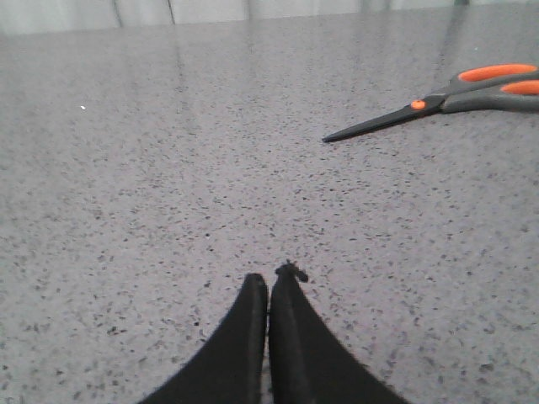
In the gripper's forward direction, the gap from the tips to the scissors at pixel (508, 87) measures 0.211 metres.
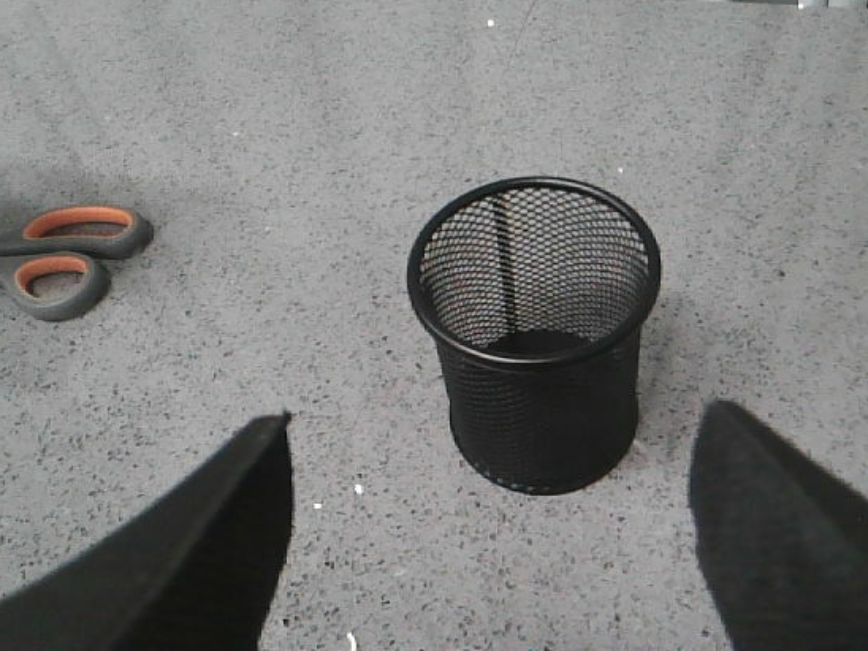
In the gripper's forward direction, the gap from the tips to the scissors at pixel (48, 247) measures 0.299 metres.
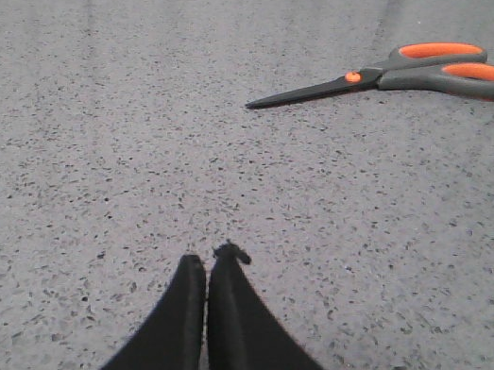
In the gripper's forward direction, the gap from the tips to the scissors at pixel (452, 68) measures 0.218 metres.
